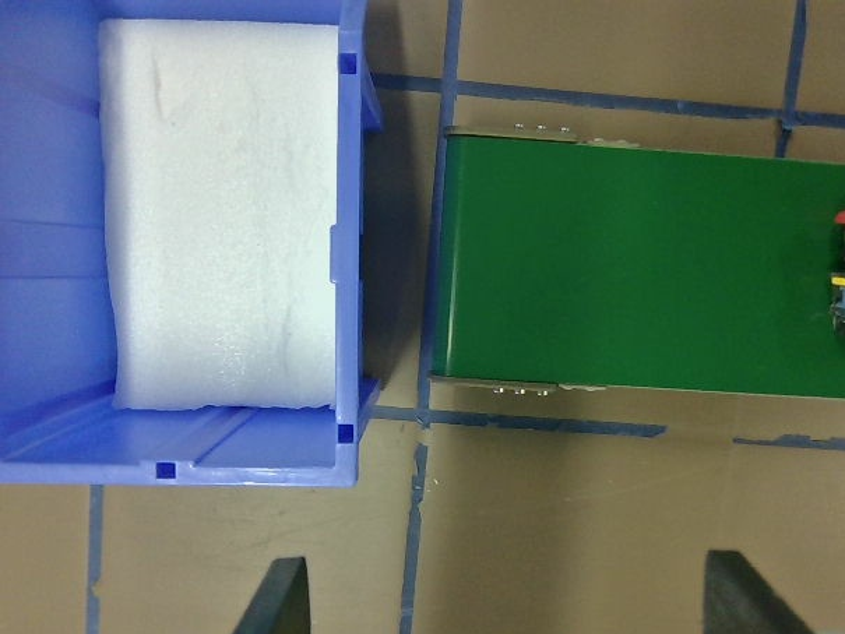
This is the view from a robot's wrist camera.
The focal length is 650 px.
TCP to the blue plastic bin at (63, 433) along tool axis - 22.9 cm
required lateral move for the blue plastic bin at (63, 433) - left
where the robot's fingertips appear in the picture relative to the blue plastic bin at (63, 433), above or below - below
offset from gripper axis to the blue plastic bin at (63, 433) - left 25.0 cm; down 2.7 cm
